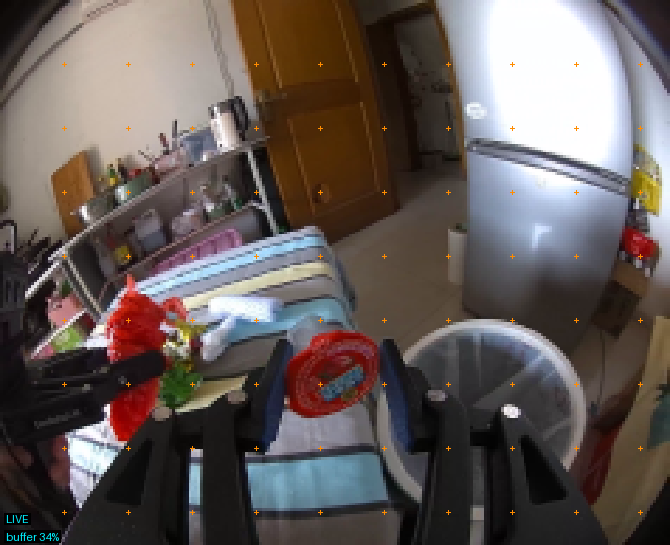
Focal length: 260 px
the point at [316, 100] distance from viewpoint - 112.9 centimeters
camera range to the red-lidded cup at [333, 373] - 10.5 centimeters
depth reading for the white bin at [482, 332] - 28.9 centimeters
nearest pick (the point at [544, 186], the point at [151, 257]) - the point at [544, 186]
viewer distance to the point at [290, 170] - 124.5 centimeters
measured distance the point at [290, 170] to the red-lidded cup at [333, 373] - 131.7 centimeters
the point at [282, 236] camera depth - 52.8 centimeters
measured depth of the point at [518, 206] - 51.3 centimeters
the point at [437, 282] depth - 107.6 centimeters
